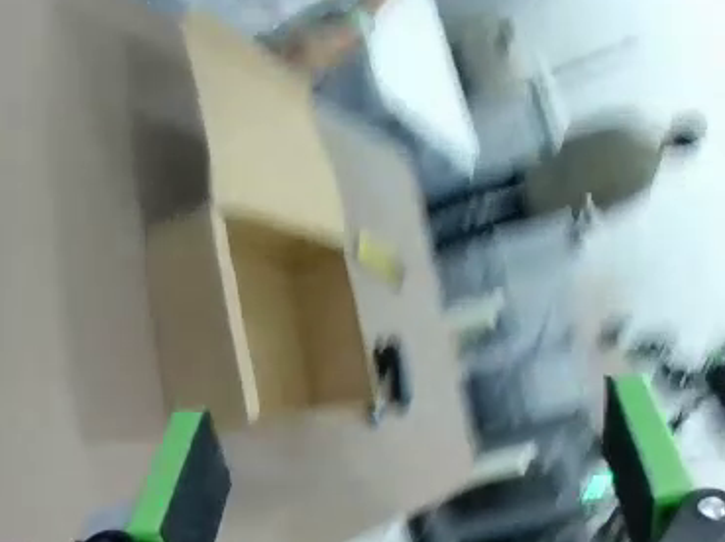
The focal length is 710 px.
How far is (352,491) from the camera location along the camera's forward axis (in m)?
0.831

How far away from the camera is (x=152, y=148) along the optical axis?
2.195 ft

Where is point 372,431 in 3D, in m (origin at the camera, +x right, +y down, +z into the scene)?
(0.012, 0.210, 0.917)

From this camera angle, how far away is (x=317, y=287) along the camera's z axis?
82.0 centimetres

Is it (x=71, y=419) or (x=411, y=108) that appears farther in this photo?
(x=411, y=108)

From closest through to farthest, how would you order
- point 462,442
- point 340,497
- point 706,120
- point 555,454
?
point 340,497 < point 462,442 < point 555,454 < point 706,120

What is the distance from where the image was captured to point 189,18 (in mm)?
630

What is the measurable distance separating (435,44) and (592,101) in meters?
2.876

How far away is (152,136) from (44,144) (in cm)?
14.7

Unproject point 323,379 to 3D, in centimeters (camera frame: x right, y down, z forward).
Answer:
(-4.5, 12.5, 80.6)

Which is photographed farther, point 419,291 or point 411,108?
point 411,108

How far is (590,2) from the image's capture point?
4.238 metres

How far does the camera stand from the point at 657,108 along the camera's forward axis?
4.030m

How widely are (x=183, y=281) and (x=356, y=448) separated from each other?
37.0 centimetres

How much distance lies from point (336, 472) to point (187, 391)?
28.3 cm

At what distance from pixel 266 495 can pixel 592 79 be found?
4130 mm

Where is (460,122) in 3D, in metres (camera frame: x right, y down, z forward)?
(0.242, -0.365, 1.716)

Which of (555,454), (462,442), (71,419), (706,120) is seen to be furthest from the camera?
(706,120)

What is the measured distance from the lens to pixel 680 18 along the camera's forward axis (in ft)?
12.968

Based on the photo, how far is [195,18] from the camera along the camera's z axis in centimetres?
63.9

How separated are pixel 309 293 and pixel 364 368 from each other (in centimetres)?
11.3

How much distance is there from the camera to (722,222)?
383.7cm

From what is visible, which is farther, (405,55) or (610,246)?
(610,246)
